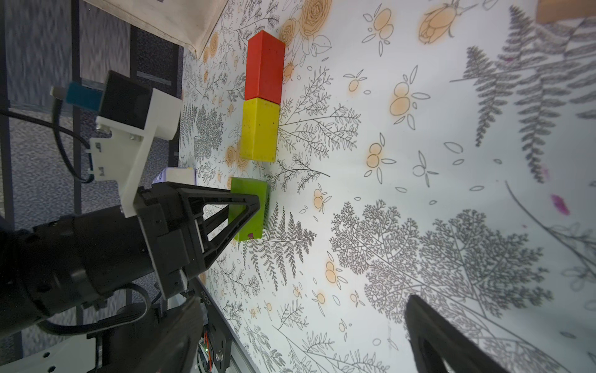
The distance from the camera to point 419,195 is 12.9 centimetres.
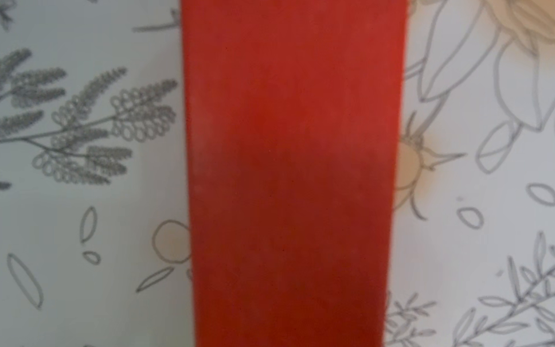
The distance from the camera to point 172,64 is 8.0 centimetres.
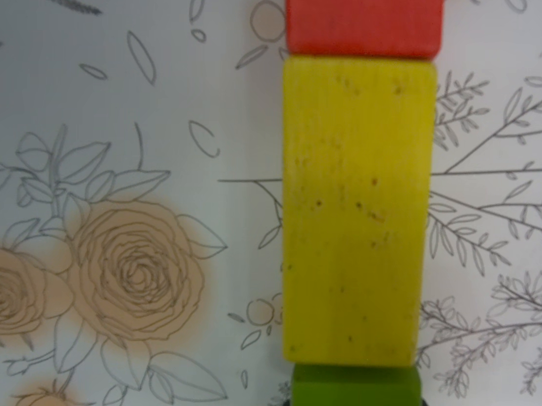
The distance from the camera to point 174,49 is 10.0 centimetres.
